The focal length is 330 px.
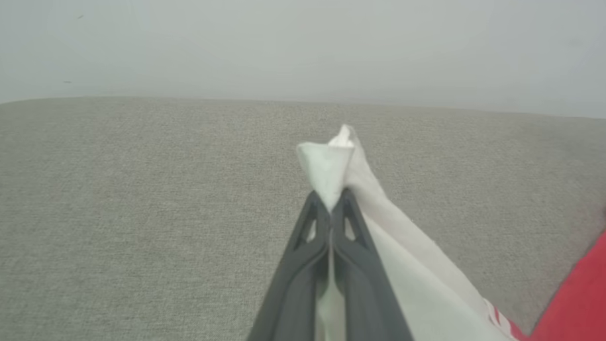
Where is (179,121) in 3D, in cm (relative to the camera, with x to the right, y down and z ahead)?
(-13.9, -5.6, 39.1)

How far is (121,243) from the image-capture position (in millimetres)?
248

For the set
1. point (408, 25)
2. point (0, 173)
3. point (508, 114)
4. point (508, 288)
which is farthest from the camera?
point (408, 25)

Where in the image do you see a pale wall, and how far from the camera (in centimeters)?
(349, 12), 52.4 centimeters

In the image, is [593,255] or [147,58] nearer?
[593,255]

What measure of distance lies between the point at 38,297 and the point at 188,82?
0.454 meters

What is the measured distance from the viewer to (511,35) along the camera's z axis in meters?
0.541

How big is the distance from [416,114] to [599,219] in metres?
0.238

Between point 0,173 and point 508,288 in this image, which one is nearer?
point 508,288

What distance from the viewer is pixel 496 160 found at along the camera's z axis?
0.335 m

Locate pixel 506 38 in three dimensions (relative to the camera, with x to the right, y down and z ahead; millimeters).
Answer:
(369, -242, 544)

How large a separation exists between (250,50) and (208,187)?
0.351m

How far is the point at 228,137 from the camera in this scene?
360 millimetres

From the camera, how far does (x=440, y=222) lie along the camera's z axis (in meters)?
0.263

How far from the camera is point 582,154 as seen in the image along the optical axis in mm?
356

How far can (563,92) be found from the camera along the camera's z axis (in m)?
0.611

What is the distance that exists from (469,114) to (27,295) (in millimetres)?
489

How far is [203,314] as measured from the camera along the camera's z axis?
208 mm
